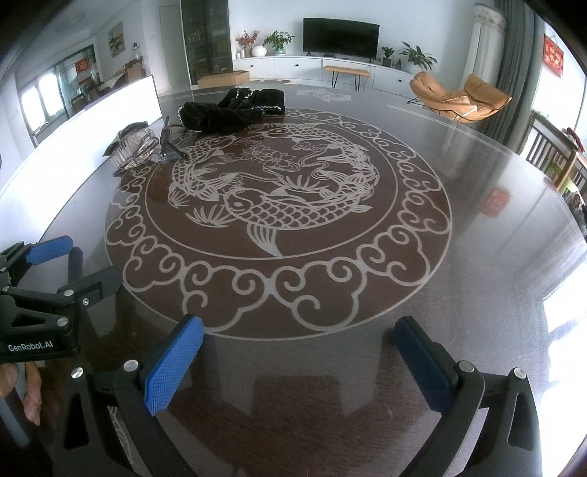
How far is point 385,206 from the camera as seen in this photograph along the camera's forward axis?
132 mm

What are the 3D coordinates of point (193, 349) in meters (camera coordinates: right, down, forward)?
(-0.041, 0.039, 0.079)

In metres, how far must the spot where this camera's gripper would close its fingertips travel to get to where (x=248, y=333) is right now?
0.05

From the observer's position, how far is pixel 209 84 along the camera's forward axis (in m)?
2.02

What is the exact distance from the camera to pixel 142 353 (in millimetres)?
79

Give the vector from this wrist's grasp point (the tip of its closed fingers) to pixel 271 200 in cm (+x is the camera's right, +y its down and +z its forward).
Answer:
(-1.6, -6.9, 0.6)

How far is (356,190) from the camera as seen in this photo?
0.460 feet

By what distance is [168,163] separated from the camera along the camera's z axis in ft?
0.56

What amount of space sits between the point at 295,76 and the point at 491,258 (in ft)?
9.19

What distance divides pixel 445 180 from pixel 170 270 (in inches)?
8.36

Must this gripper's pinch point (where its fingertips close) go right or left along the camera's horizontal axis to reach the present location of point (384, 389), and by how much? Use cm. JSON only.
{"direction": "right", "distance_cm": 3.4}

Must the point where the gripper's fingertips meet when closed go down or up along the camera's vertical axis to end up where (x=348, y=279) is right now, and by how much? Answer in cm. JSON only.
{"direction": "up", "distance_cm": 2.4}

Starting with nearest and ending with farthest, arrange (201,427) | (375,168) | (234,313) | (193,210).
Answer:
(201,427) < (234,313) < (193,210) < (375,168)

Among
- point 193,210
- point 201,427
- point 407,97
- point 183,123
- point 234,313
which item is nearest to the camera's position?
point 201,427

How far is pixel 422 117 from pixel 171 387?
0.40 m

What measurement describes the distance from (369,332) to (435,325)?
0.111 ft

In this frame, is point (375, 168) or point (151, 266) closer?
point (151, 266)

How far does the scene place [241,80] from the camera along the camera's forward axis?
2.00 m

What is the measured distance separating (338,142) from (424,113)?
240 mm

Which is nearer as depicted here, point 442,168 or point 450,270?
point 450,270

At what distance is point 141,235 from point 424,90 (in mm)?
2038

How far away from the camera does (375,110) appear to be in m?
0.25

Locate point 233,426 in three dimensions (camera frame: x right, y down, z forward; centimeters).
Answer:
(-2.4, 6.5, 6.5)

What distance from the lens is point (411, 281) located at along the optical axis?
0.10m

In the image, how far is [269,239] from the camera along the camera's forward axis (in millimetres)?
117

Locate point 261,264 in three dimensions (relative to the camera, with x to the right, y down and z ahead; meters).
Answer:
(-0.017, 0.005, 0.108)

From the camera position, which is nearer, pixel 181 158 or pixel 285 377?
pixel 285 377
